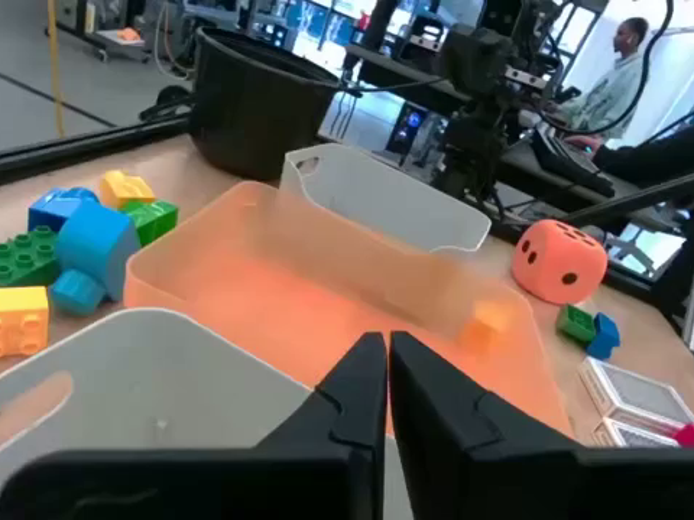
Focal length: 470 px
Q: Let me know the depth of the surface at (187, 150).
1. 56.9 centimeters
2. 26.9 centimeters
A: 1
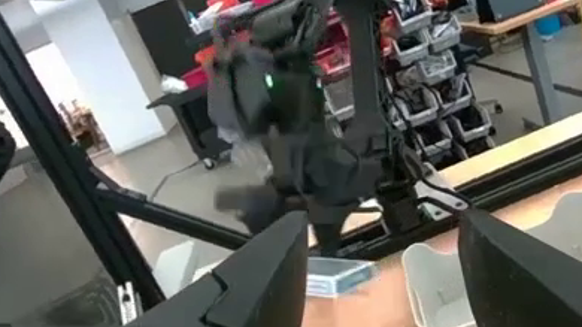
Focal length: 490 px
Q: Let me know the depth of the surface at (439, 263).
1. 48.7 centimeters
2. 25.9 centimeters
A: 1
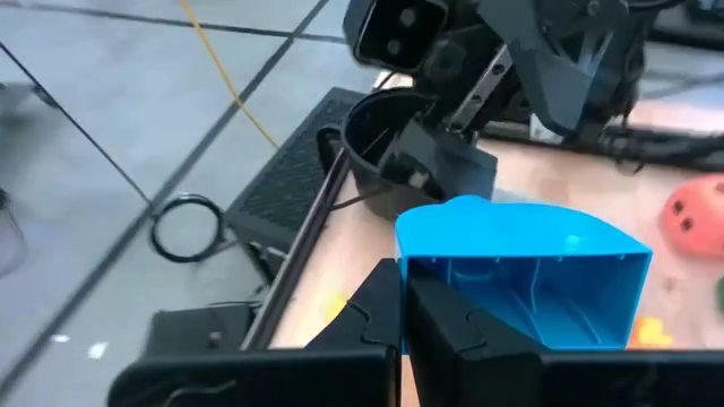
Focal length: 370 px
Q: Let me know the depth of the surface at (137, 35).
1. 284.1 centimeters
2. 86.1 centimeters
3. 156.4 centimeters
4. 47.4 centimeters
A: 1
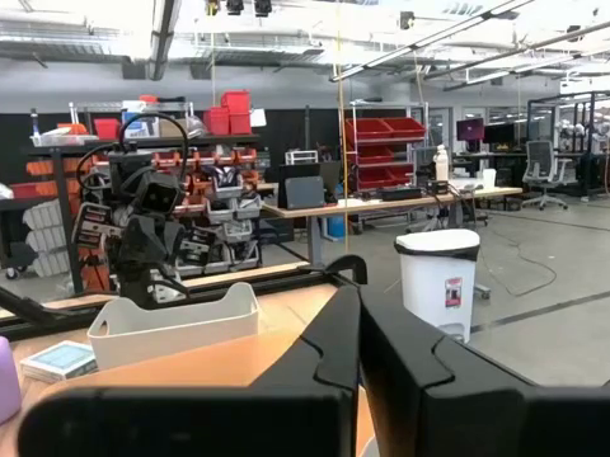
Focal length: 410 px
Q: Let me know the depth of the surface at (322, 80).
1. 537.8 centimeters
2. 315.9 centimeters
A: 1
